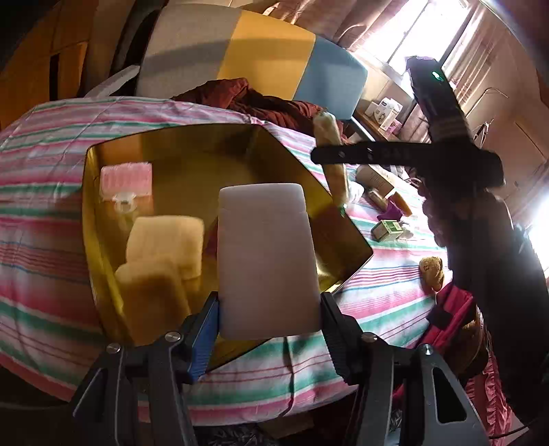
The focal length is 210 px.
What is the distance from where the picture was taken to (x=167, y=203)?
231 millimetres

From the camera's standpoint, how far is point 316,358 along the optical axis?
194mm

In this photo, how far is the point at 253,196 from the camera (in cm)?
13.4

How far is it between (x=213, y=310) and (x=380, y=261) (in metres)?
0.314

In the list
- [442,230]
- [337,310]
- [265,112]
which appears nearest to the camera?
[337,310]

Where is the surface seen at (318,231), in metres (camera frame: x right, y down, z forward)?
(0.070, -0.012, 0.299)

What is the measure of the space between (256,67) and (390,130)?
1.106 metres

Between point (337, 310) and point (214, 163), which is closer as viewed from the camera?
point (337, 310)

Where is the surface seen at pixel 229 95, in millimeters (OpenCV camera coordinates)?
(-116, -419, 500)

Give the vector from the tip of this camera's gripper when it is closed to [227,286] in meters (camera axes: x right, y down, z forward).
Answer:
(-0.023, -0.009, -0.017)

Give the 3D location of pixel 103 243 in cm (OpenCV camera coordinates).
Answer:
(-17.7, 0.4, 17.2)

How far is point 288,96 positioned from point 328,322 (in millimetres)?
1061

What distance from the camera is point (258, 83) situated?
30.82 inches

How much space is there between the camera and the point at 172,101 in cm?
38.0

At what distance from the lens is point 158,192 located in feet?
0.770

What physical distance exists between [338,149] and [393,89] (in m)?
1.668

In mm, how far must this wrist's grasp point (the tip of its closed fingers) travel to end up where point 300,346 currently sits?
101

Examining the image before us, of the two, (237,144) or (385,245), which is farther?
(385,245)

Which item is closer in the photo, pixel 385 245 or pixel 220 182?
pixel 220 182

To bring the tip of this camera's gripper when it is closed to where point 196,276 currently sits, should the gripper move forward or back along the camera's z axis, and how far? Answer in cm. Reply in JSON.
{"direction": "forward", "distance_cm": 4.7}

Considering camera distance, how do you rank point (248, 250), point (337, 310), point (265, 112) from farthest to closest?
point (265, 112)
point (248, 250)
point (337, 310)

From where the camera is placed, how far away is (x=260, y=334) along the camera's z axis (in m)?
0.105

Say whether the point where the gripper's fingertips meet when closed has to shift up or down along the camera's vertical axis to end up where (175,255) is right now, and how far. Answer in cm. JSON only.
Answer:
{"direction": "up", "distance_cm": 2.2}

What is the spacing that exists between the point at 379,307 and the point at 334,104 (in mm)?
1069

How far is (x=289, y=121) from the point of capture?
0.568 metres

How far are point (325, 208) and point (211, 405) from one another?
0.267m

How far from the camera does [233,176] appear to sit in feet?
0.979
